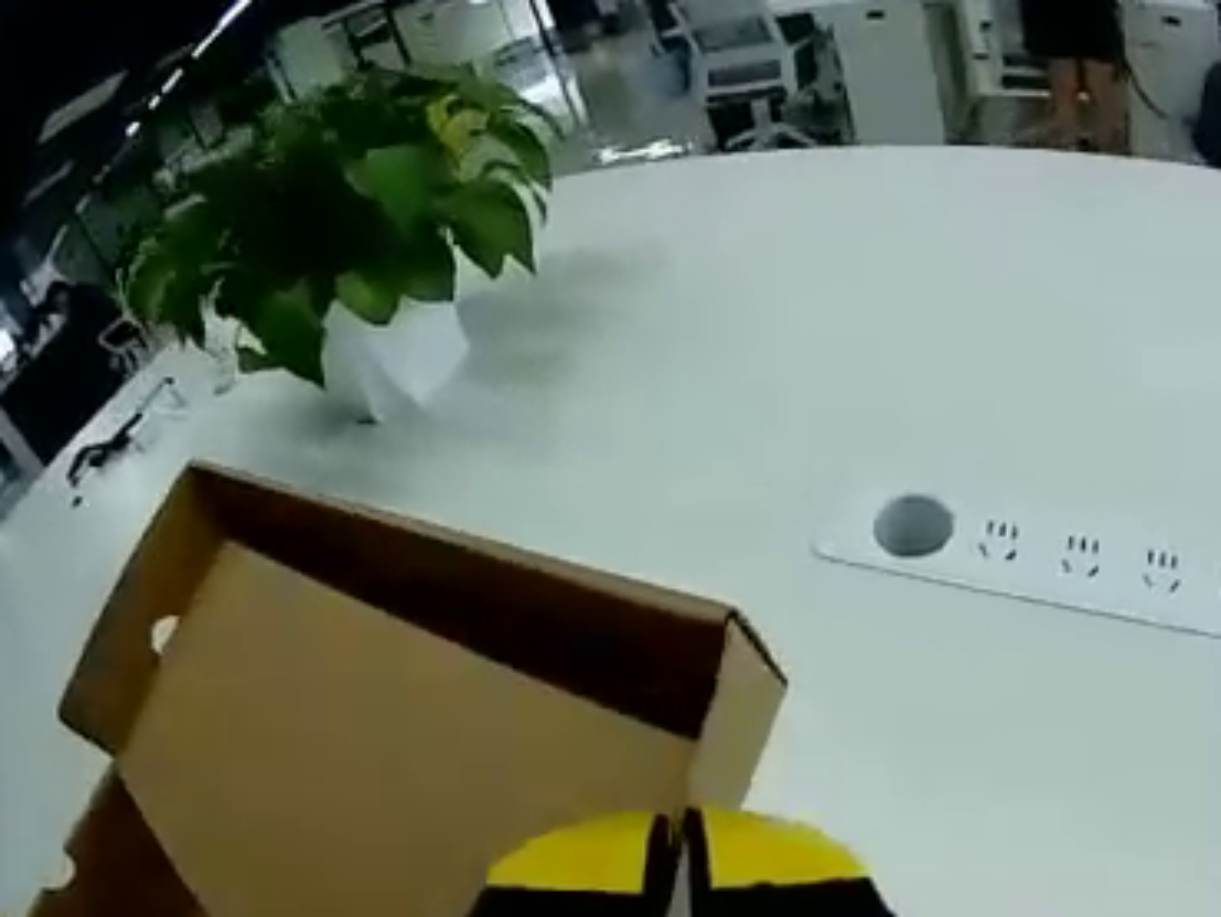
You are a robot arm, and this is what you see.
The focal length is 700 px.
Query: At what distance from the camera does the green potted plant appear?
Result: It's about 43.4 centimeters away.
